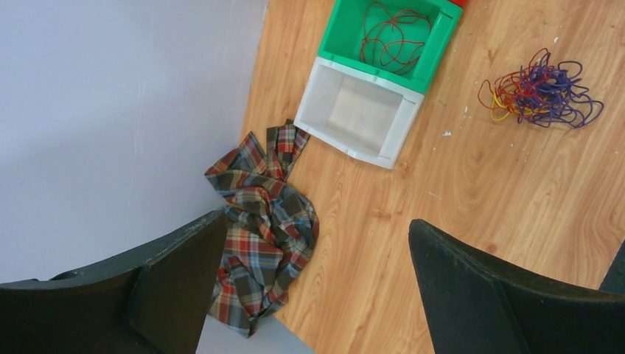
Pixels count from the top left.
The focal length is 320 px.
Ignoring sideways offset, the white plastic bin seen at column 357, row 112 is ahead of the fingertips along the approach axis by 37.6 cm.
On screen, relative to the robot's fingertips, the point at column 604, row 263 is lower.
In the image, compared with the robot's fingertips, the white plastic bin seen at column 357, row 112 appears higher.
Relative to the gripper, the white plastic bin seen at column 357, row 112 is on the right.
